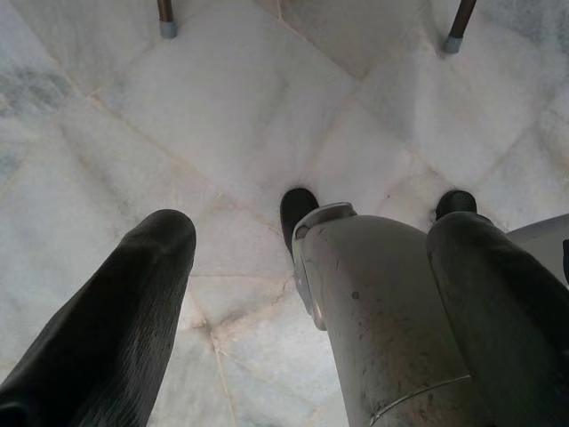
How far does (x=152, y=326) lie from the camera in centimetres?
6.9

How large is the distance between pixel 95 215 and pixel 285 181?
0.318 metres

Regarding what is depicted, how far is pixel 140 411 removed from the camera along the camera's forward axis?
0.067 metres

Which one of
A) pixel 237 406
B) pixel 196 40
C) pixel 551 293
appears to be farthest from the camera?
pixel 237 406

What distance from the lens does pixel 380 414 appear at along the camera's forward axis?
4.07 inches

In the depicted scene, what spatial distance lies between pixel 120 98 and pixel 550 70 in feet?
2.274

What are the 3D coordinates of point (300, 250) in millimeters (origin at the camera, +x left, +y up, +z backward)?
(-10, -31, -309)

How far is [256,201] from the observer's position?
59.7cm

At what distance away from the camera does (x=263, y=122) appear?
1.914 feet

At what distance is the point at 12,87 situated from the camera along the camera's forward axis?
0.570 metres

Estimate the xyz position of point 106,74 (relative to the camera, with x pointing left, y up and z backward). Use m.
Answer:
(0.287, 0.220, -0.569)

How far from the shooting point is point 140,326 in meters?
0.064

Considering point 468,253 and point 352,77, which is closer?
point 468,253

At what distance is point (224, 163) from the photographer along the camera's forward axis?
1.933 ft

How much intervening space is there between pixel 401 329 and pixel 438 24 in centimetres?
60.4

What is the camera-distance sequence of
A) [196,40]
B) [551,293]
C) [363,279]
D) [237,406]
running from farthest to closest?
[237,406]
[196,40]
[363,279]
[551,293]

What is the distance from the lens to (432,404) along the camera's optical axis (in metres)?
0.093

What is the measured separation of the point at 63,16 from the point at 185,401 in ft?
2.161

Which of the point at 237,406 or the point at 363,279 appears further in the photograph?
the point at 237,406

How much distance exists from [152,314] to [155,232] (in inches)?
0.82

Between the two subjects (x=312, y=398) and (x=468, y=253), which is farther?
(x=312, y=398)

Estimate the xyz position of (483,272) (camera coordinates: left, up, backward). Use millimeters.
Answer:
(-41, -12, -76)

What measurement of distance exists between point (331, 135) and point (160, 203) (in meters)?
0.299
